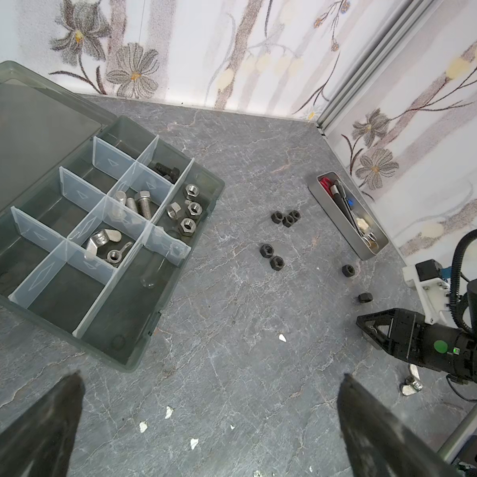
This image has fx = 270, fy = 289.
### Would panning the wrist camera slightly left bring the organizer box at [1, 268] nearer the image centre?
Yes

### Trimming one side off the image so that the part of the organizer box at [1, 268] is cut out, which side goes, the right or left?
Left

